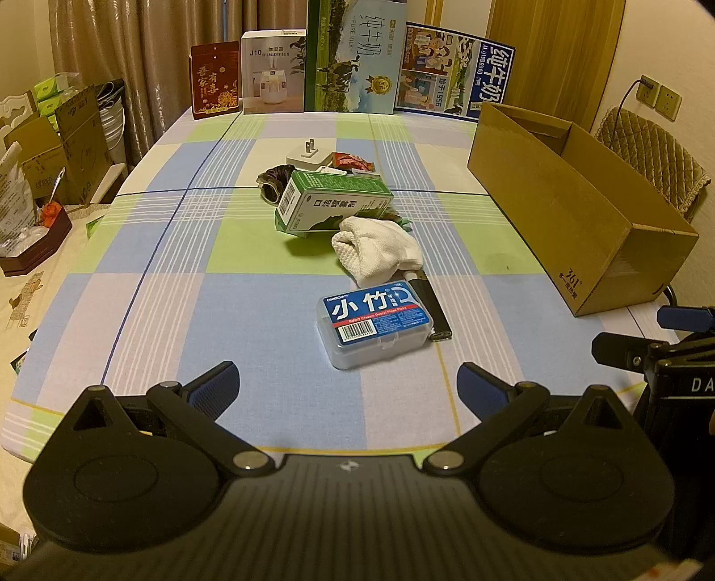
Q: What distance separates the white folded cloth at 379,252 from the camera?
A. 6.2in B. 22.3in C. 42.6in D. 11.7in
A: D.
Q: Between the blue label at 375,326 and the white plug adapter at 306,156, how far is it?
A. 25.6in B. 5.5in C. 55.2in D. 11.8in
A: D.
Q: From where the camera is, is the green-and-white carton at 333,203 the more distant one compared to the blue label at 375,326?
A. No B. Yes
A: B.
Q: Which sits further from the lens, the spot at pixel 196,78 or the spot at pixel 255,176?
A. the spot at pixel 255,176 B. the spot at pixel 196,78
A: B.
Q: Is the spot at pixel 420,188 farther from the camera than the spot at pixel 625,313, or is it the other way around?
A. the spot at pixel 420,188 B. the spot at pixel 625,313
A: A.
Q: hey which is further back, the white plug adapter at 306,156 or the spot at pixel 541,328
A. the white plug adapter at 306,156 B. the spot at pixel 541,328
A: A.
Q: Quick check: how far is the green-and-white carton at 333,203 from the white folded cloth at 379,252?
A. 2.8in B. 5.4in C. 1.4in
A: A.
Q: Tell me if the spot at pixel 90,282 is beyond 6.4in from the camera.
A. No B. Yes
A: B.
